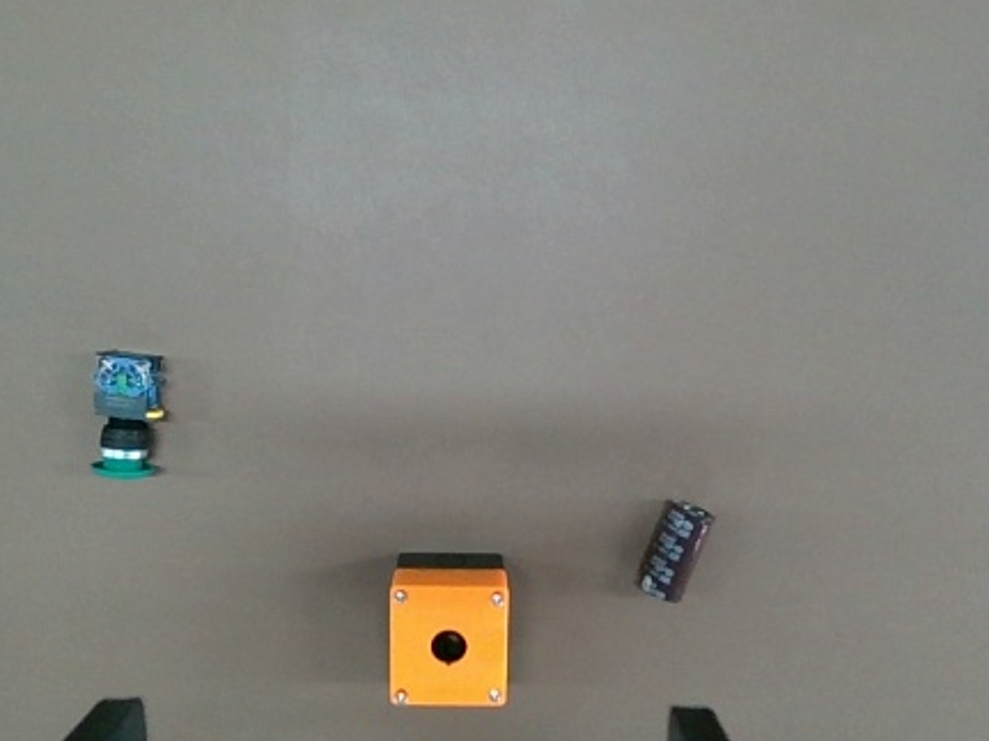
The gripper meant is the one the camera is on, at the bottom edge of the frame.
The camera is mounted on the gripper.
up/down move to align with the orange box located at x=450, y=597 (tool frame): down 100 millimeters
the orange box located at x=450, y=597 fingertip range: 381 millimeters
